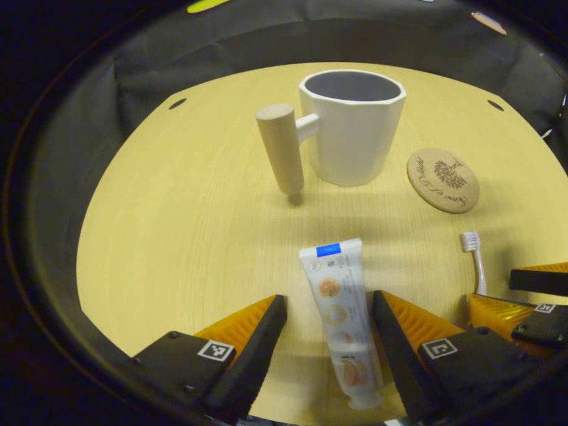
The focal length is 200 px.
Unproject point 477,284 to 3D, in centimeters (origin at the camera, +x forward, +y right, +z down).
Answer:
(10.7, 17.6, 8.0)

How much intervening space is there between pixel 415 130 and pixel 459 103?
22.0 cm

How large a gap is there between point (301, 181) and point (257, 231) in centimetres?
6.9

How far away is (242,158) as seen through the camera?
0.789 ft

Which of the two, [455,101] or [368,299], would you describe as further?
[455,101]

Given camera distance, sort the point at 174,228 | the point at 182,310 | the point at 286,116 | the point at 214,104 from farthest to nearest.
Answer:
the point at 214,104
the point at 174,228
the point at 182,310
the point at 286,116

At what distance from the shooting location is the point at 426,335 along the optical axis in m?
0.064

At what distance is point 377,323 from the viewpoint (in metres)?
0.112

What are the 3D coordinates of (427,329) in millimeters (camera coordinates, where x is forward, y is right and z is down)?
(69, 74, 75)

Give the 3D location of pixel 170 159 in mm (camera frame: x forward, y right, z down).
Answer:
(288, -200, -100)

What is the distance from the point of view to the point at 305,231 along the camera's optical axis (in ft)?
0.586

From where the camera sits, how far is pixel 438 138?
0.191 meters

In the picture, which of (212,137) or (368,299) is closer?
(368,299)

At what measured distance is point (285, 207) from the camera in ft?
0.638

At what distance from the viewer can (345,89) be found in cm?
14.3

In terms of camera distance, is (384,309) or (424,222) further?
(424,222)

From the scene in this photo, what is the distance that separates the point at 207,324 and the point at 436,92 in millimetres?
583

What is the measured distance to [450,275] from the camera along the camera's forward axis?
122 mm

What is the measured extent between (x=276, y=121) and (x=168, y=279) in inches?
8.34

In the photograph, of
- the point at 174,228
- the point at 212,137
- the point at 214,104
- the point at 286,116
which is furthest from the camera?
the point at 214,104

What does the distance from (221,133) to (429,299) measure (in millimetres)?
358

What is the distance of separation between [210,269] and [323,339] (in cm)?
12.8

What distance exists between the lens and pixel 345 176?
0.174 meters
